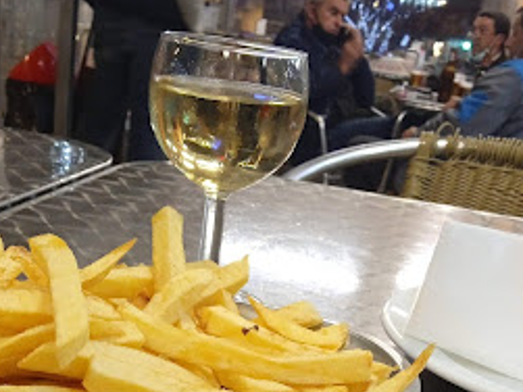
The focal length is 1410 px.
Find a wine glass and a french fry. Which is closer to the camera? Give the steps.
Wine glass: pixel (226, 115), depth ≈ 63.1 cm
French fry: pixel (251, 359), depth ≈ 54.3 cm
Compare the depths: 54.3 < 63.1
Closer: french fry
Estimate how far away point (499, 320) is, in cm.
58.8
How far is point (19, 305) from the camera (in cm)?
54.1
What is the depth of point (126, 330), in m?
0.55
